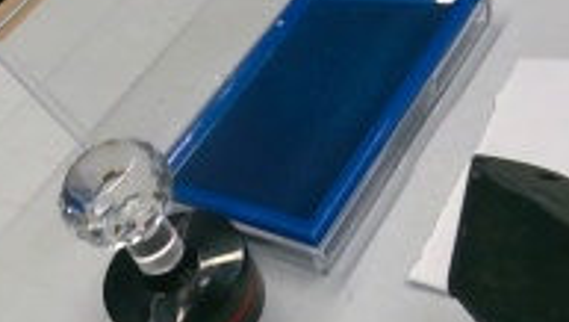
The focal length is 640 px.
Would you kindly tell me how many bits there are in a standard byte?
Eight bits
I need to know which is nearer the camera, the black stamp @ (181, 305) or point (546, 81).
It looks like the black stamp @ (181, 305) is nearer.
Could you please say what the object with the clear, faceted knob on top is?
It is a hand stamp with a round black base.
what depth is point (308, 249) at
Its depth is about 21.5 centimeters.
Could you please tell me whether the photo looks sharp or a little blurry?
A little blurry
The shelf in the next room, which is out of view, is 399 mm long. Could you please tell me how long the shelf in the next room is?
399 mm
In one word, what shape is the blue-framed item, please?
Rectangular
